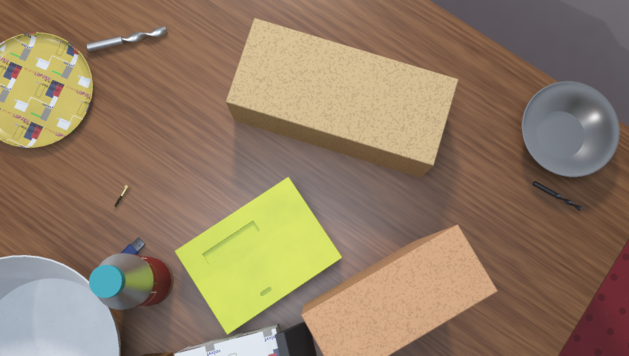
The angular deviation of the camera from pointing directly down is 9 deg.
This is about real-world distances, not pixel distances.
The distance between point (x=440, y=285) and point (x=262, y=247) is 257 mm.
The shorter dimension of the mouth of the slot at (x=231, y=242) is 14 mm.
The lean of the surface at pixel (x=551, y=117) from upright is 89 deg.
